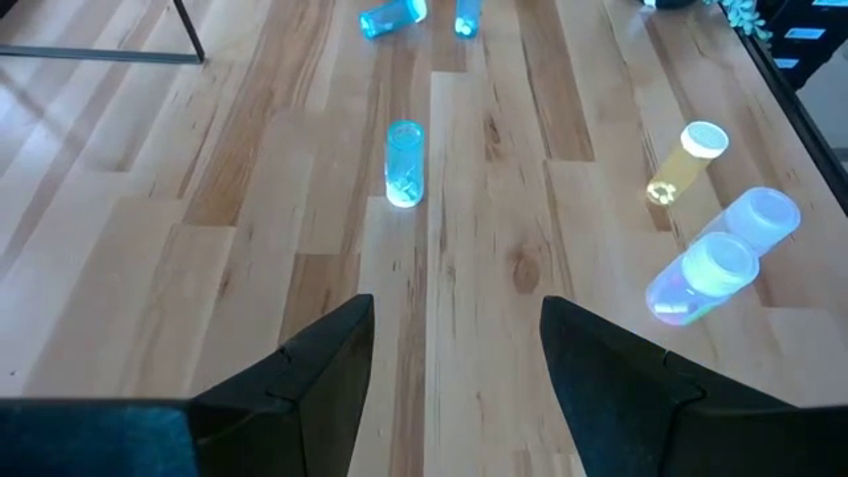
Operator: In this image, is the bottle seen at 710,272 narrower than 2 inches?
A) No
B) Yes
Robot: B) Yes
